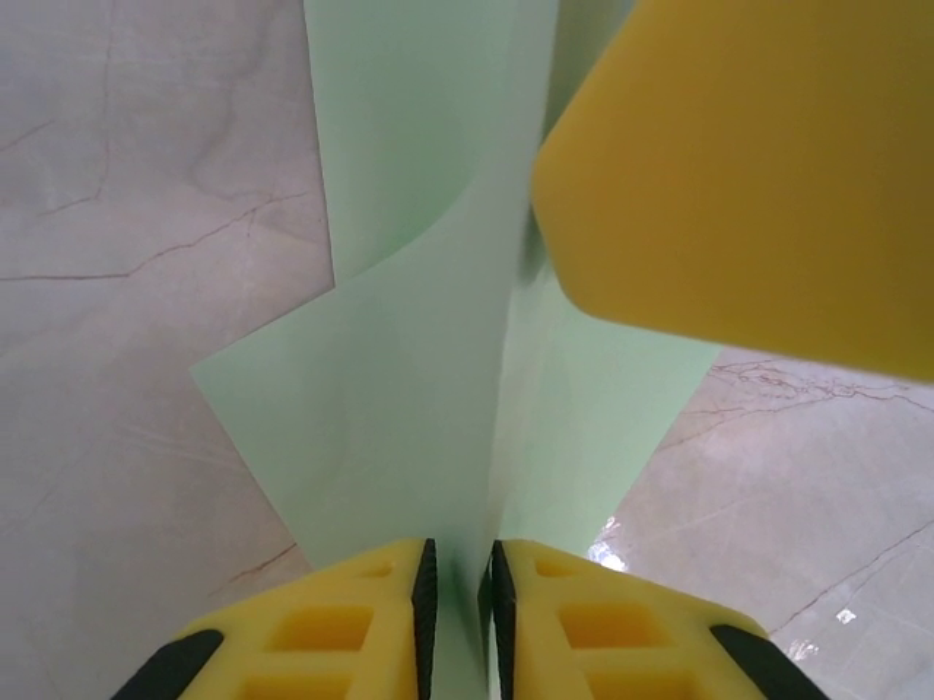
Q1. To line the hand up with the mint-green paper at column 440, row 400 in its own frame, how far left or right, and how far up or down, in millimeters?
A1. 4 mm to the left, 22 mm up

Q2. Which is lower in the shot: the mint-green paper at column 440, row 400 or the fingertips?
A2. The fingertips

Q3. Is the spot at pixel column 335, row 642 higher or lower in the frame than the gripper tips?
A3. Lower

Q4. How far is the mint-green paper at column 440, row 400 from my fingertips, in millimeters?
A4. Approx. 28 mm

